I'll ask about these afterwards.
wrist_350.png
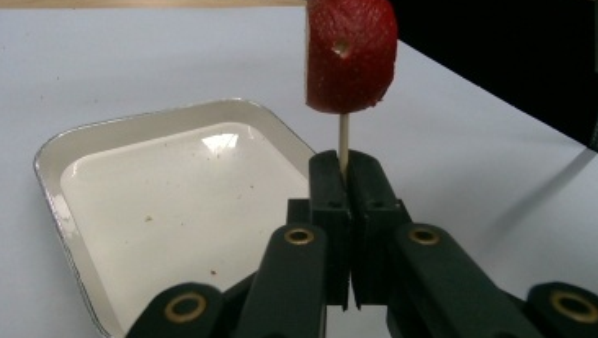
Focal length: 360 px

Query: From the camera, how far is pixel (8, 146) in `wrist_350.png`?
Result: Around 21.4 cm.
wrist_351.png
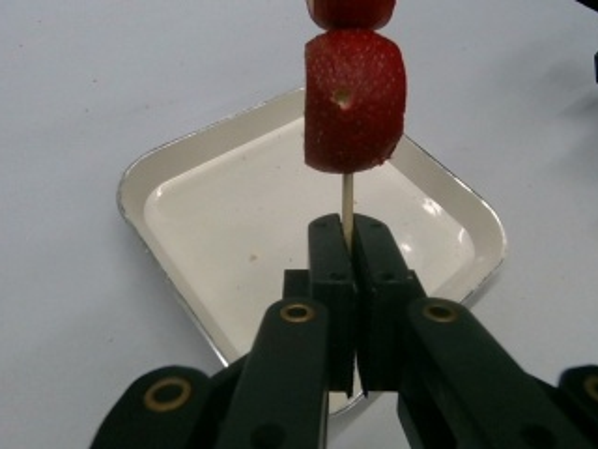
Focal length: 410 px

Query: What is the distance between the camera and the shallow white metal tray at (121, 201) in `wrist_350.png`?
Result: Around 20.0 cm.
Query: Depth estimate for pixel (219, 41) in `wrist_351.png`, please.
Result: Around 29.4 cm.
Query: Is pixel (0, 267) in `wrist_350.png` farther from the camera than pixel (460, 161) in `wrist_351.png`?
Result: Nope.
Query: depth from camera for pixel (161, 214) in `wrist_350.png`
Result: Around 19.9 cm.
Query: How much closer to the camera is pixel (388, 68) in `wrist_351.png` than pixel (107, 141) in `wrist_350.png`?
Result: 14.2 cm.
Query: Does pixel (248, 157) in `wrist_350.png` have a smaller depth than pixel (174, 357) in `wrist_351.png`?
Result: Nope.
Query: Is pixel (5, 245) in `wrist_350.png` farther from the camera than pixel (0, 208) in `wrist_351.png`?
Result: Nope.
